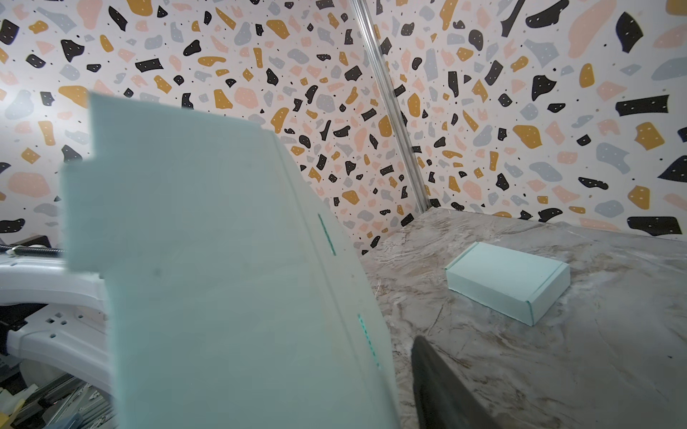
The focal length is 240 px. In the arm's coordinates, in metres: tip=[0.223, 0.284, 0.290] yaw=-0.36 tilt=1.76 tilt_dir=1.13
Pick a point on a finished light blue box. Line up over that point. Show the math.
Finished light blue box: pixel (516, 282)
Where the gripper would land: (335, 349)
Error right in the image ≈ 0.218 m
Error up in the image ≈ 0.259 m
Image right, in the arm's axes = (cos(yaw), sin(yaw)) = (cos(-0.36), sin(-0.36)) = (0.936, -0.352)
Image up, in the arm's axes = (-sin(yaw), cos(yaw)) = (0.352, 0.936)
Move = error right × image right + error up × image up = 0.218 × (0.936, -0.352) + 0.259 × (0.352, 0.936) = (0.295, 0.166) m
Goal = tip + move = (0.223, 0.284) + (0.295, 0.166) = (0.518, 0.450) m
Length of the move = √(0.295² + 0.166²) = 0.338 m
Lined up already (within 0.02 m)? 0.338 ≥ 0.02, so no
